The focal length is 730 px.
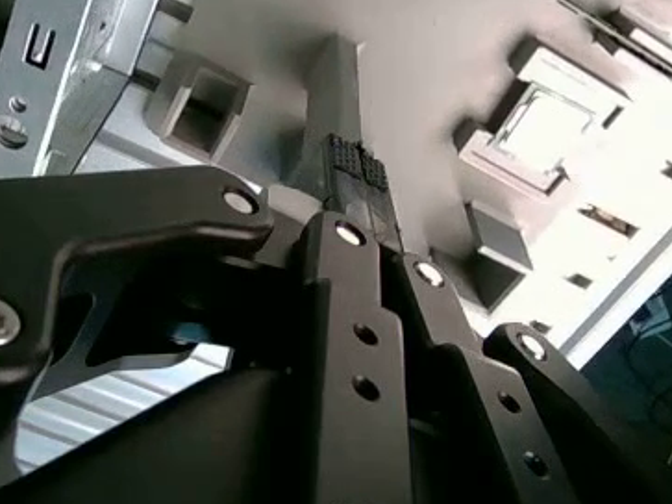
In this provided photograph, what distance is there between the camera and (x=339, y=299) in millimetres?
101

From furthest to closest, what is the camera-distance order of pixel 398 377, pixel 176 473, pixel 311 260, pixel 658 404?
1. pixel 658 404
2. pixel 311 260
3. pixel 398 377
4. pixel 176 473

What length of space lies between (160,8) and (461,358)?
0.290 metres

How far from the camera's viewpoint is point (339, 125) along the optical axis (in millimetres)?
265

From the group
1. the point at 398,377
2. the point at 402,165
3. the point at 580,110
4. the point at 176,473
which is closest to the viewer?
the point at 176,473

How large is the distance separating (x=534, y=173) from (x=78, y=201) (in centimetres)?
31.4

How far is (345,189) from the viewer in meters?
0.151

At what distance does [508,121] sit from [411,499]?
0.307 m

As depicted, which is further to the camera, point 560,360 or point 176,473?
point 560,360

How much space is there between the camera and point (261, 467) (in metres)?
0.077

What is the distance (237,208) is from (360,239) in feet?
0.082

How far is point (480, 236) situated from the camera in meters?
0.371

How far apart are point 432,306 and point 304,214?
0.103 feet

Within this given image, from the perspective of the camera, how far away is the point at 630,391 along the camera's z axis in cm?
159.6

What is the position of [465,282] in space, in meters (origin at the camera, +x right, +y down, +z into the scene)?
(0.070, 0.017, 0.402)

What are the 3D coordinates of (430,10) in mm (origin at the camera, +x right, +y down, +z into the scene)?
(43, -111, 339)

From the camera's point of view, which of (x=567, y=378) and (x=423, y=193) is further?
(x=423, y=193)

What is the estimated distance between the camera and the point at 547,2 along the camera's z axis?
0.337 m

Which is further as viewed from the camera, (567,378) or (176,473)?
(567,378)

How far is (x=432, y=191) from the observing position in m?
0.392

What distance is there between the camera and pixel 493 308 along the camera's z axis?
0.387 m

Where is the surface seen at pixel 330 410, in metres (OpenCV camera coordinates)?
(-0.001, 0.017, 0.079)

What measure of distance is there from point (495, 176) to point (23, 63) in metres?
0.253
